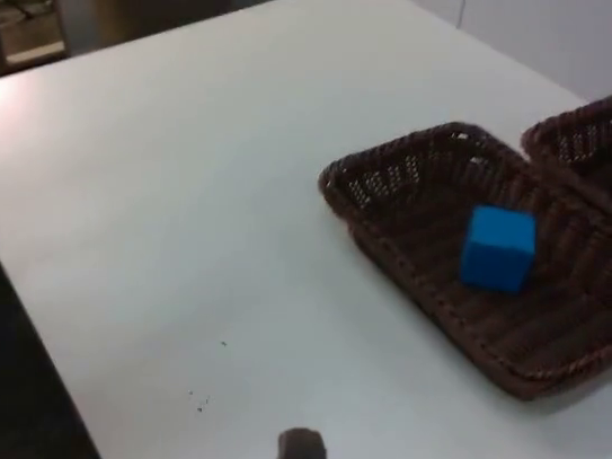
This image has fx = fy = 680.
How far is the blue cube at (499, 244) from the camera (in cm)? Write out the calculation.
Real span ≈ 6.9 cm
Opposite edges: (491, 289), (506, 210)
Apparent span = sqrt((506 - 491)^2 + (289 - 210)^2) = 80 px
Distance = focal length * real span / apparent span = 680 * 6.9 / 80 = 58.6 cm
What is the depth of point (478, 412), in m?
0.535
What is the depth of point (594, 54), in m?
0.799
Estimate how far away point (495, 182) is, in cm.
67.3
